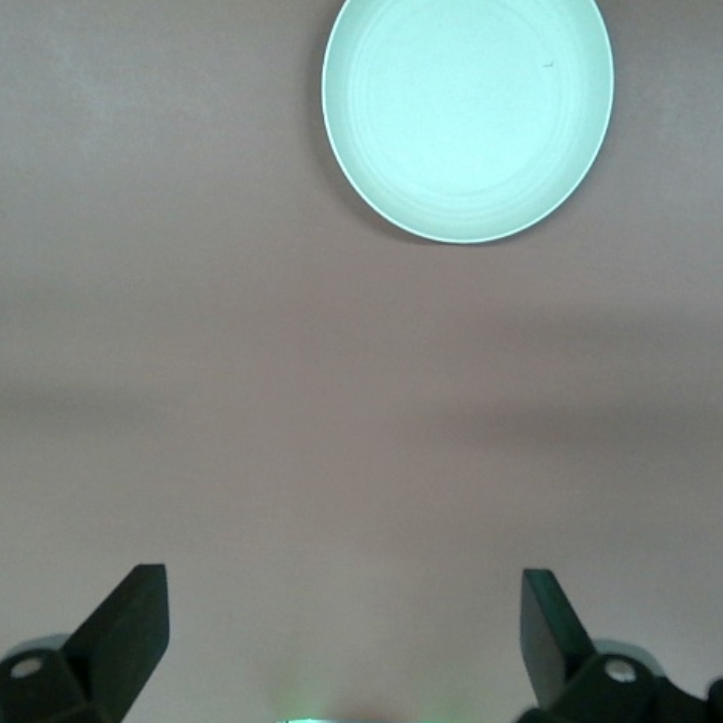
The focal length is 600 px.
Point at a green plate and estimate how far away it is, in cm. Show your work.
Position in the image: (467, 96)
Edges: (325, 115), (608, 115)
Size in the image = 608 - 325 = 283 px
Real size ≈ 22.6 cm
Depth = focal length × real size / size in the image = 600 × 22.6 / 283 = 47.9 cm
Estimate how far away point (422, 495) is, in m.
0.58
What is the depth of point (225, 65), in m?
0.47
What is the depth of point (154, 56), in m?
0.47
